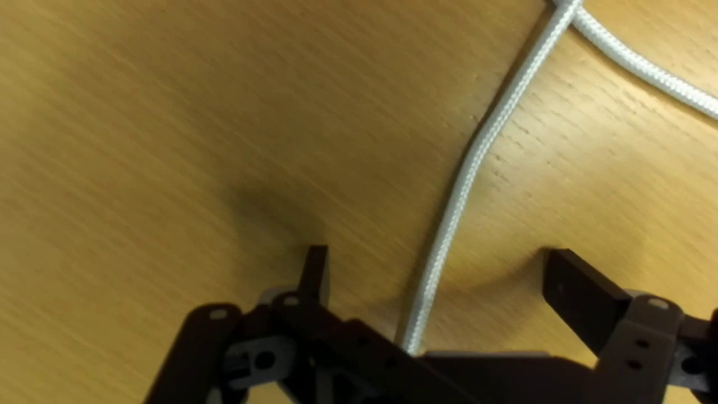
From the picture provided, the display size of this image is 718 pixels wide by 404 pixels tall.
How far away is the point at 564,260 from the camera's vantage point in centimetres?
14.7

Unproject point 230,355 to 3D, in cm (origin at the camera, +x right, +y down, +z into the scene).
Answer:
(-3.2, 3.7, 10.2)

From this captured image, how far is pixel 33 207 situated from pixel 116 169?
1.51 inches

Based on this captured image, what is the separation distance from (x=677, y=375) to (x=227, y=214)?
0.16m

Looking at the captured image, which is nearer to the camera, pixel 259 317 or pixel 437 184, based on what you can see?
pixel 259 317

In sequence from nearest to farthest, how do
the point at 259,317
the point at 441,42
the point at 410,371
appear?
the point at 410,371
the point at 259,317
the point at 441,42

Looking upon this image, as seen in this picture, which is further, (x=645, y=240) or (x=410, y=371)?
(x=645, y=240)

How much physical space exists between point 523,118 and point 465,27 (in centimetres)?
4.1

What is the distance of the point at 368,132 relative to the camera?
0.16 meters

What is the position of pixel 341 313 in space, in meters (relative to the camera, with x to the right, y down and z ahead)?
(-0.008, 0.045, 0.170)

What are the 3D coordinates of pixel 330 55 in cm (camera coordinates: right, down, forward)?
(-1.2, -5.7, 15.9)

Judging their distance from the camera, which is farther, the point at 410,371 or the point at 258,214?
the point at 258,214

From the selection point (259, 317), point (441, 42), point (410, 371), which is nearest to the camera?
point (410, 371)

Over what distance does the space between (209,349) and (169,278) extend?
0.286ft

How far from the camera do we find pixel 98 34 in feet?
0.52

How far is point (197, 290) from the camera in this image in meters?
0.17

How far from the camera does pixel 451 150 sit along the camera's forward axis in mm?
162

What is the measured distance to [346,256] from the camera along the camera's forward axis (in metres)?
0.17

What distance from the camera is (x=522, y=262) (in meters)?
0.17

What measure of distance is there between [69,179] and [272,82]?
91 mm

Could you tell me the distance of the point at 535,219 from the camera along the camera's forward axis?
0.536ft

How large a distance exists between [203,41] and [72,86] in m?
0.06

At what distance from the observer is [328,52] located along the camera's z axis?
0.16 metres
